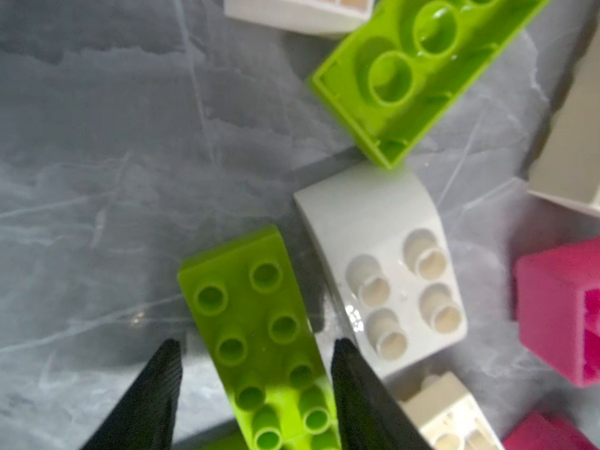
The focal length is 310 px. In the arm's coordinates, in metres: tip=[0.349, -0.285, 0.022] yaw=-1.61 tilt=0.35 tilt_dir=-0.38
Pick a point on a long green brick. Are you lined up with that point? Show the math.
Long green brick: at (241, 285)
Going straight down, the gripper lands at: (258, 359)
Gap right in the image ≈ -0.004 m
Gap up in the image ≈ 0.024 m
Image right, in the arm's axes = (cos(yaw), sin(yaw)) = (cos(-1.61), sin(-1.61)) = (-0.039, -0.999)
Image up, in the arm's axes = (-sin(yaw), cos(yaw)) = (0.999, -0.039)
Move = gap right × image right + gap up × image up = -0.004 × (-0.039, -0.999) + 0.024 × (0.999, -0.039) = (0.024, 0.003) m
New position = tip + move = (0.349, -0.285) + (0.024, 0.003) = (0.373, -0.282) m
Distance to move = √(0.024² + 0.003²) = 0.024 m
Lined up (within 0.02 m)? 0.024 ≥ 0.02, so no
